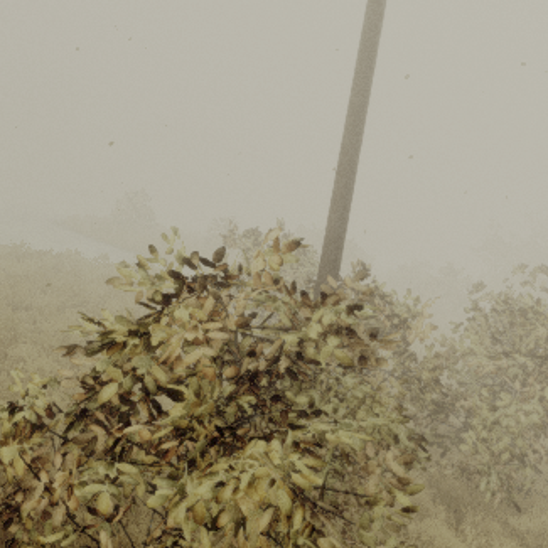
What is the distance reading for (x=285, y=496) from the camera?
255 cm

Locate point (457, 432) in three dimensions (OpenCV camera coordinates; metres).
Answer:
(2.74, 2.43, 8.82)

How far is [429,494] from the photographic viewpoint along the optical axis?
709 cm

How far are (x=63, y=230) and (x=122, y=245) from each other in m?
3.65

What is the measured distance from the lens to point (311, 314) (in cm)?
380

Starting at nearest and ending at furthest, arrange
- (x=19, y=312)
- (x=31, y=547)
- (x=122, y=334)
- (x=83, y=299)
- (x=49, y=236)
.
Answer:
(x=122, y=334) → (x=31, y=547) → (x=19, y=312) → (x=83, y=299) → (x=49, y=236)

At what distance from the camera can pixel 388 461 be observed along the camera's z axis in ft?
12.4

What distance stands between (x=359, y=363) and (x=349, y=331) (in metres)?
0.30

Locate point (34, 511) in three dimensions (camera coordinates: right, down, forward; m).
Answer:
(-1.59, 1.58, 3.40)

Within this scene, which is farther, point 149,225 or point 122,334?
point 149,225

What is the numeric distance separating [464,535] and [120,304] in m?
8.02

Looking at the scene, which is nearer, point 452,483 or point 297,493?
point 297,493

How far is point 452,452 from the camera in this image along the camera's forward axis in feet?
28.2

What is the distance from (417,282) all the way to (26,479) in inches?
1371

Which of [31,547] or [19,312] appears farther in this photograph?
[19,312]

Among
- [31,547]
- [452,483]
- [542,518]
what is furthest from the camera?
[452,483]

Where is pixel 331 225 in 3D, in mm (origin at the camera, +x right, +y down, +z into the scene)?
(686, -635, 7129)

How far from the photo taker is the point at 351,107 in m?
7.21

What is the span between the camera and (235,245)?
40.7 ft

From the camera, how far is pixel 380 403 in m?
4.59

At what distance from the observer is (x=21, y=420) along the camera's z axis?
3194mm
